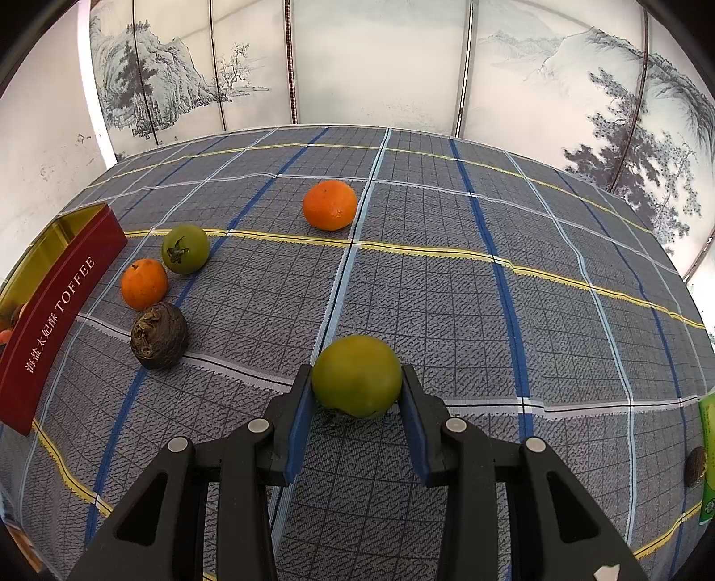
the green tomato at (356, 376) or the plaid cloth at (447, 313) nearer to camera -> The green tomato.
In this picture, how far from the camera is the spot at (275, 502)? -> 3.5 inches.
Which has the larger distance to the camera, the spot at (346, 228) or the spot at (136, 338)? -> The spot at (346, 228).
Tell me how far into the scene the spot at (147, 225) sits, measured from the camera. -> 8.9 inches.
Is the spot at (145, 410) less than 7 inches out from the lens? Return a boolean. -> True
